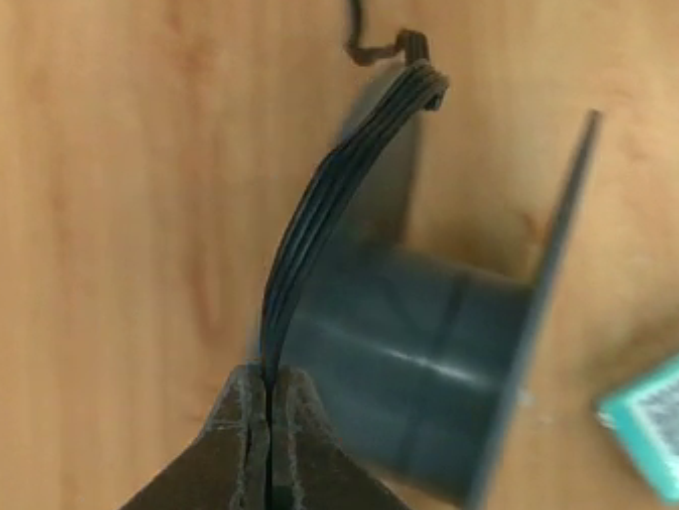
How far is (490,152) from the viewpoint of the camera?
0.405 meters

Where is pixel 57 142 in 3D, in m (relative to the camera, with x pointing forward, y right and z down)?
(0.449, -0.148, -0.059)

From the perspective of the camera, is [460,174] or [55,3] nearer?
[460,174]

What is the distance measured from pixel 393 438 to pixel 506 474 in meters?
0.150

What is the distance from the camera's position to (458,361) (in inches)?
10.37

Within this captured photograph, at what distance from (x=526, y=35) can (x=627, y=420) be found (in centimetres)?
17.5

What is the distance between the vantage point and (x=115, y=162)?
1.449ft

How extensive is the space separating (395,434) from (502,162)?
0.177 metres

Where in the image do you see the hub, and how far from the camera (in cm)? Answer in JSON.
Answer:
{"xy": [395, 357], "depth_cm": 26.7}

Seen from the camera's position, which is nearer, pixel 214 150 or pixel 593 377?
pixel 593 377

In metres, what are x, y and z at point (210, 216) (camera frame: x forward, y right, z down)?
(0.431, -0.065, -0.019)

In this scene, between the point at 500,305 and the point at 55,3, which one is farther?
the point at 55,3

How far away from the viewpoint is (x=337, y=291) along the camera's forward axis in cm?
27.4

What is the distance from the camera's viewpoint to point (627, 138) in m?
0.393

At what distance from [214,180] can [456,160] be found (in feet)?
0.387

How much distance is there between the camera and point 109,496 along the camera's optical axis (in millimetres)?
437

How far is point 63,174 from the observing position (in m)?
0.448

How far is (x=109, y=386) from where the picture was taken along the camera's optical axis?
0.439m
